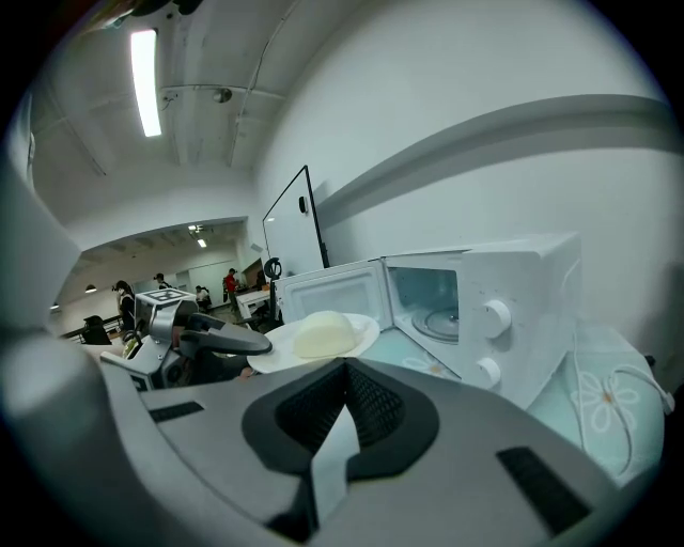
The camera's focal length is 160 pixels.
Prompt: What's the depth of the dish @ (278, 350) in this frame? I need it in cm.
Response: 18.7

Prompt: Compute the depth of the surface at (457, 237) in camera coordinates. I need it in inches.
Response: 26.9

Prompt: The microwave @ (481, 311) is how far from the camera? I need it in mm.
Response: 148

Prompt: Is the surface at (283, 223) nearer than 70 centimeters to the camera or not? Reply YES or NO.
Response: NO

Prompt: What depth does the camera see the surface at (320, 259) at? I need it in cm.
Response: 109.2

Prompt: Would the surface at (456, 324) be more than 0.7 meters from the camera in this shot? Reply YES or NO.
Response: NO

